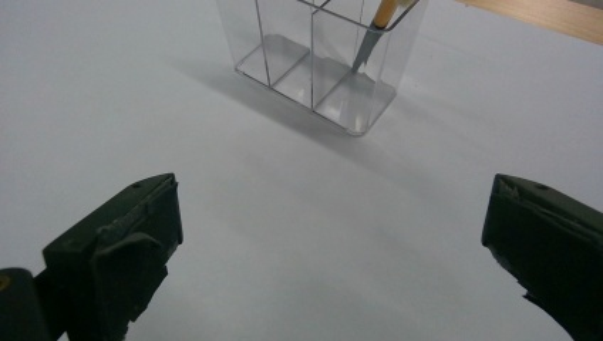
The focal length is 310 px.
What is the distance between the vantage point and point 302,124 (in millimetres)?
232

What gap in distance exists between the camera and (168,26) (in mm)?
297

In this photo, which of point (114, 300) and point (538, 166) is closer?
point (114, 300)

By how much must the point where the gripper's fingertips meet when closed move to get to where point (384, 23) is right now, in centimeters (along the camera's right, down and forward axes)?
(3.2, -7.8, 3.6)

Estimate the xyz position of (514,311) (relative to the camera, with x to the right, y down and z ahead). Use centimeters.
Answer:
(11.4, 7.6, 16.5)

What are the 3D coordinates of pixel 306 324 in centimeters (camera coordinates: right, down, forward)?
(0.3, 8.3, 16.4)

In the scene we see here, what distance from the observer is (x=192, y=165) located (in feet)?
0.711

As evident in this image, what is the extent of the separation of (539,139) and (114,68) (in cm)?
34.5

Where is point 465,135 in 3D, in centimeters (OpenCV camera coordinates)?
(11.9, -2.5, 22.3)

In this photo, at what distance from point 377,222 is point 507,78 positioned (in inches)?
6.73

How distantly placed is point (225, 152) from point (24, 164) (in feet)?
0.477

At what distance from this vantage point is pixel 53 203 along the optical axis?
8.06 inches

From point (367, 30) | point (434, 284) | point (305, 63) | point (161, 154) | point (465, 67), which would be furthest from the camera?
point (465, 67)

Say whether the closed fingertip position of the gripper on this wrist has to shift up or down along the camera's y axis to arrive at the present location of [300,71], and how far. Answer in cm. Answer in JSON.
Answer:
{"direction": "up", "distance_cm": 7.3}

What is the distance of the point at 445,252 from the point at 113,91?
277mm

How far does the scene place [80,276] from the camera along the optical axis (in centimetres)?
5.7

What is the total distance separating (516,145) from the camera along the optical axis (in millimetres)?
217

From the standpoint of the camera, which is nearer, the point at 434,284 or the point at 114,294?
the point at 114,294

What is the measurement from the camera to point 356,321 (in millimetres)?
164

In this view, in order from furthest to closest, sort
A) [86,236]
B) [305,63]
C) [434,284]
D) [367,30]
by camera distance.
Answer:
[305,63] → [434,284] → [367,30] → [86,236]

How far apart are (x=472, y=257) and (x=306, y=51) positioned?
0.157 m

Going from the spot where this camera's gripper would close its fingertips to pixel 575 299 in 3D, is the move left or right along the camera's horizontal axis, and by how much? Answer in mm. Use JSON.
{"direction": "right", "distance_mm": 48}

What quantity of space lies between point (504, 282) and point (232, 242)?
158 millimetres

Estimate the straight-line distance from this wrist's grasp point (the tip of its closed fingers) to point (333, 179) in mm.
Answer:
96

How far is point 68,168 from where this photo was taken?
218mm

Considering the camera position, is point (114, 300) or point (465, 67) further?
point (465, 67)

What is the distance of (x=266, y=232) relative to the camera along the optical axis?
191 mm
